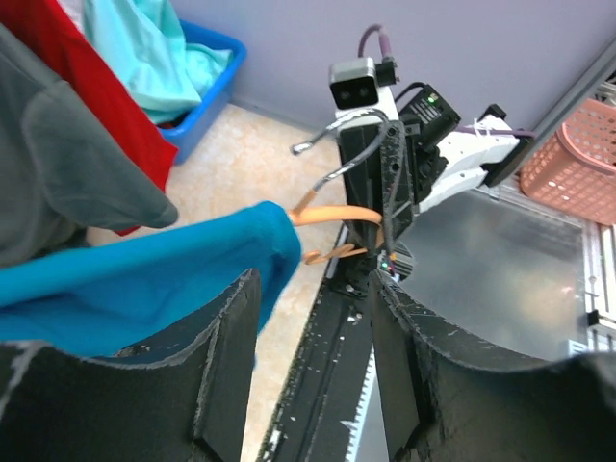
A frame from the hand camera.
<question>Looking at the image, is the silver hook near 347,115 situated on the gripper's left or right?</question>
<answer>right</answer>
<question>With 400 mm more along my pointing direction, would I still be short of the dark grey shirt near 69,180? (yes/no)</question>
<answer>no</answer>
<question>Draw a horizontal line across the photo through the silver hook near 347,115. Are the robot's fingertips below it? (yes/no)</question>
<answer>yes</answer>
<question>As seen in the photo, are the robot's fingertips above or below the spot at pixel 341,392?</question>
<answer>above</answer>
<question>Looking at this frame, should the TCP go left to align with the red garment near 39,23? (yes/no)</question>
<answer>yes</answer>
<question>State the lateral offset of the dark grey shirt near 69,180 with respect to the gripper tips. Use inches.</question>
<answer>9.5 to the left</answer>
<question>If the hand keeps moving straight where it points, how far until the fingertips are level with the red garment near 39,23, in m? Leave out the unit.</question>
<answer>0.245</answer>
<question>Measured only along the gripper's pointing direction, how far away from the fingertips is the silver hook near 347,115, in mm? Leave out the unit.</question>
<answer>240</answer>
